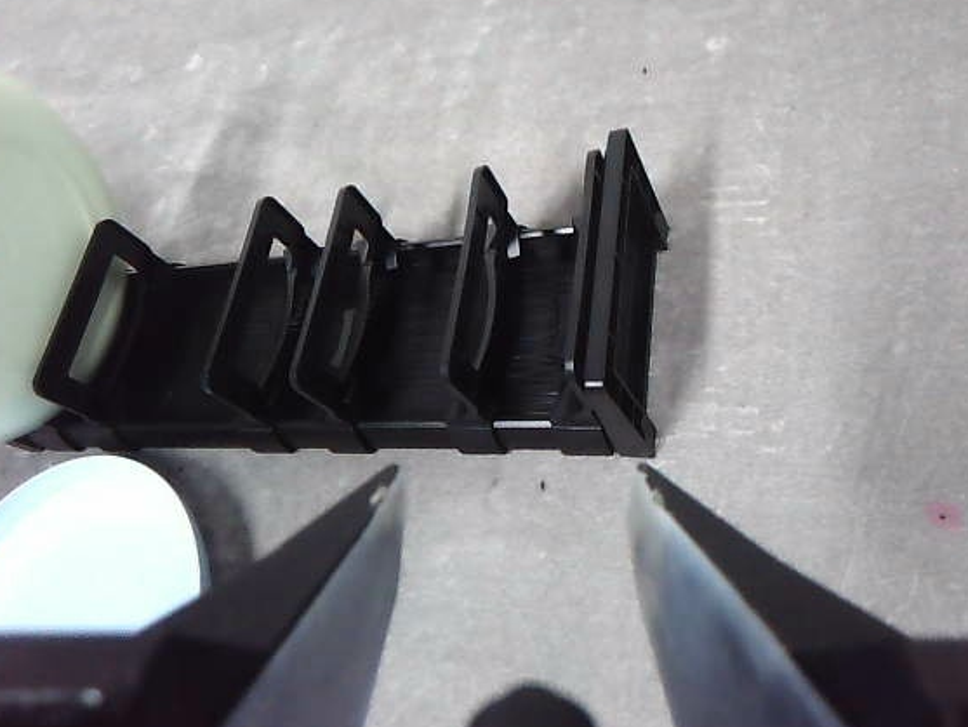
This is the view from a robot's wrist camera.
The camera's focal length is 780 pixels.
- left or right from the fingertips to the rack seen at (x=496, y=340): Left.
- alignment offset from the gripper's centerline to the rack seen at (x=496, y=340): Left: 11 mm / down: 67 mm.
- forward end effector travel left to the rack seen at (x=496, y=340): 235 mm.
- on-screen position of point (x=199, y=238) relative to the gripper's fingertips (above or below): Above.
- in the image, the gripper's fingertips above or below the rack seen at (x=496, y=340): Below.
